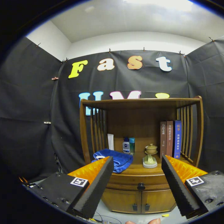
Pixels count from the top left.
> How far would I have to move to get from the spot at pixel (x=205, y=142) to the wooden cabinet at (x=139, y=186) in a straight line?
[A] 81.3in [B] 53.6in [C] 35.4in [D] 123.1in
[C]
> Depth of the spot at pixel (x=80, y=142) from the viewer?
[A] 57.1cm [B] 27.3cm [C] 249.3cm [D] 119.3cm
[D]
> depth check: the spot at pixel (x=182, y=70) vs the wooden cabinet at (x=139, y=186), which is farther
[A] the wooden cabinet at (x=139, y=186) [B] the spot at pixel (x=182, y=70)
[B]
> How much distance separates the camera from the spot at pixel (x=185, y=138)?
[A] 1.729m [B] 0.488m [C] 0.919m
[B]
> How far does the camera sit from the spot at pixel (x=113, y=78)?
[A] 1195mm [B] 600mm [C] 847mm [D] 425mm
[A]
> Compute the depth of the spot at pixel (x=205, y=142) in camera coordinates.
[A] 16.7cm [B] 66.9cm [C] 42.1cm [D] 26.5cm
[B]
